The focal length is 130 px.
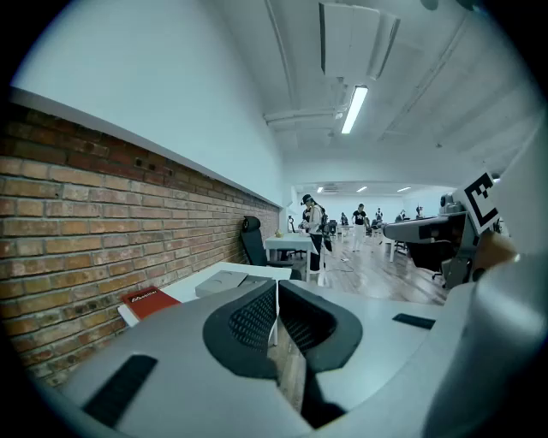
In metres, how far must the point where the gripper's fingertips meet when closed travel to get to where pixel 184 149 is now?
0.731

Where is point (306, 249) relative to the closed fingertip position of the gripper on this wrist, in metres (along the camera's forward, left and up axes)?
(1.802, -0.469, -0.409)

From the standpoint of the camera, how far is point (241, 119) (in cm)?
105.5

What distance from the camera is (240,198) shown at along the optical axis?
1.363 metres

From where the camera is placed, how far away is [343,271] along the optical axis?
7.548 feet

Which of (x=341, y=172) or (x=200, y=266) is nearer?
(x=200, y=266)

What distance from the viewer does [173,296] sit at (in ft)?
1.492

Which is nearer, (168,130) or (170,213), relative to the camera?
(168,130)

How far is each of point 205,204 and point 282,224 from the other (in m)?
2.572

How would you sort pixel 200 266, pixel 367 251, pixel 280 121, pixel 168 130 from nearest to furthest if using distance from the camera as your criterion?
pixel 168 130 → pixel 200 266 → pixel 280 121 → pixel 367 251

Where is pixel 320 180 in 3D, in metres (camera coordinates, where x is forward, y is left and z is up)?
(3.069, -1.148, 0.958)

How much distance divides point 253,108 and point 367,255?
4.178m

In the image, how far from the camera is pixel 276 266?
1056 mm

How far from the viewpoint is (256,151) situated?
147.1 cm

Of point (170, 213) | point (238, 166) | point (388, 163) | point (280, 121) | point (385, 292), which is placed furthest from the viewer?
point (388, 163)

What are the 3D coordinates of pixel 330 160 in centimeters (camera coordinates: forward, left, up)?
(299.7, -141.2, 150.4)

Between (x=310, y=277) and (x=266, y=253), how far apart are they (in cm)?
90.8

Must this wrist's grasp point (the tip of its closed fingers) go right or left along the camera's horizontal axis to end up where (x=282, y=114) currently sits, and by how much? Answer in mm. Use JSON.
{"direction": "right", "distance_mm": 122}

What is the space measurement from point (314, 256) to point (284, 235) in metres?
0.692

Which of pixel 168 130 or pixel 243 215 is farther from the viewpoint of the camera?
pixel 243 215

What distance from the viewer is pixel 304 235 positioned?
8.129 feet

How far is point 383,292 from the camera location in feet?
4.592

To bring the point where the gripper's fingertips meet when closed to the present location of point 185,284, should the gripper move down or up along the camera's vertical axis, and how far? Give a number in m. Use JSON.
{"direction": "down", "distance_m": 0.307}

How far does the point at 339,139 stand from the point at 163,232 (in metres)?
3.923

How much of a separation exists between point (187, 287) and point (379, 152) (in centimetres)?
444.9

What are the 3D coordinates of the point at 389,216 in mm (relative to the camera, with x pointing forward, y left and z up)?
(4231, -4614, 126)

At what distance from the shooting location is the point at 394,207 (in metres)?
4.169
